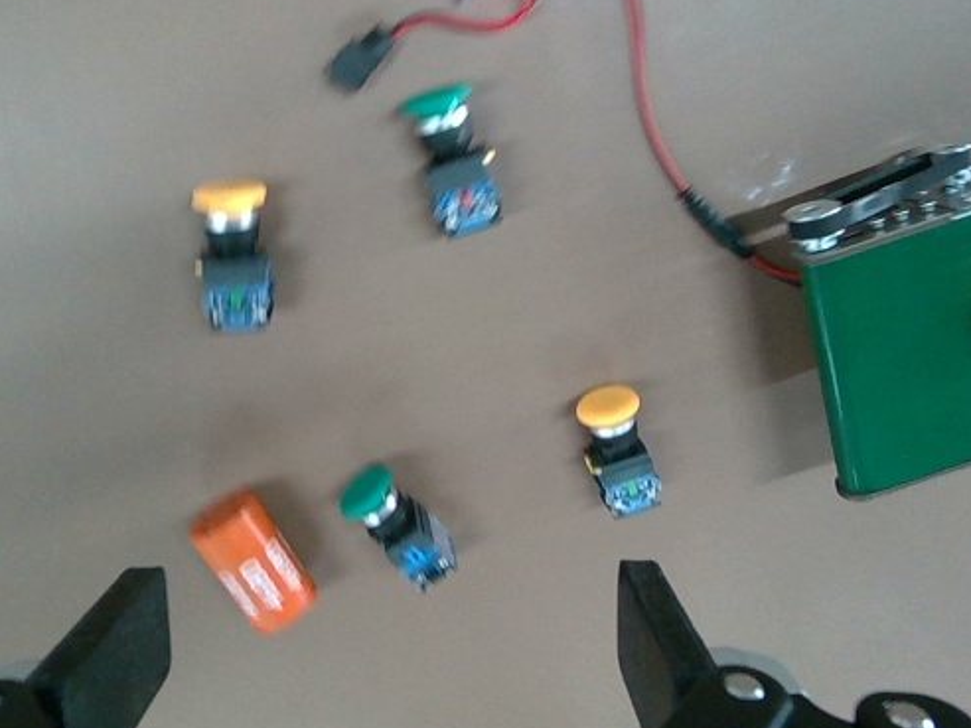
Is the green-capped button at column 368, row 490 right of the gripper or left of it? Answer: left
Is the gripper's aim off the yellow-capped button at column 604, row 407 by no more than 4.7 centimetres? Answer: no
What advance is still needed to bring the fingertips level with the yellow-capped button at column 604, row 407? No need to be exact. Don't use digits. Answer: thirty centimetres
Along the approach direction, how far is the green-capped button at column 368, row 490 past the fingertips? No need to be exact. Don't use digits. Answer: thirty centimetres
